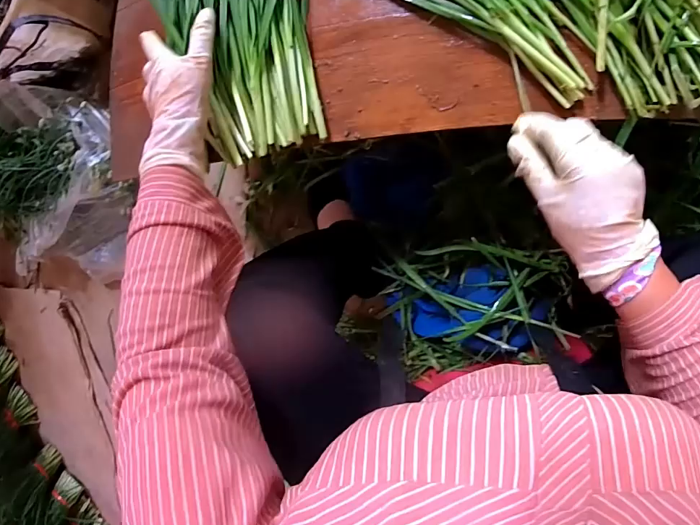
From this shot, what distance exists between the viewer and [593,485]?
6.82 inches

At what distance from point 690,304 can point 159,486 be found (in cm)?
36.1

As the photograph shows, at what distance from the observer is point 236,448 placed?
10.07 inches

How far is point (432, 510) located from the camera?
7.48 inches

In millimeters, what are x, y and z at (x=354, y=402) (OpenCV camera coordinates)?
(0, 134, 416)

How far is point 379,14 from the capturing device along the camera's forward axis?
38.2 centimetres

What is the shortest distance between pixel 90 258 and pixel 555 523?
1084 millimetres

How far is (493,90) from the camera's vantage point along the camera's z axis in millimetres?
369

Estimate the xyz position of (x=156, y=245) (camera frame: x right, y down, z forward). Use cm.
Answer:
(-14.8, -1.0, 31.3)

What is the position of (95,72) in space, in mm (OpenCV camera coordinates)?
(-717, -466, 967)

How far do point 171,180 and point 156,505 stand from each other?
23.2 centimetres

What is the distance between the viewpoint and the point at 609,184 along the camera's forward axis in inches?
9.96

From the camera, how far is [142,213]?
12.53 inches

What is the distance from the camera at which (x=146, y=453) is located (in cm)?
22.3

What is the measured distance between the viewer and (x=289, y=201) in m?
0.823
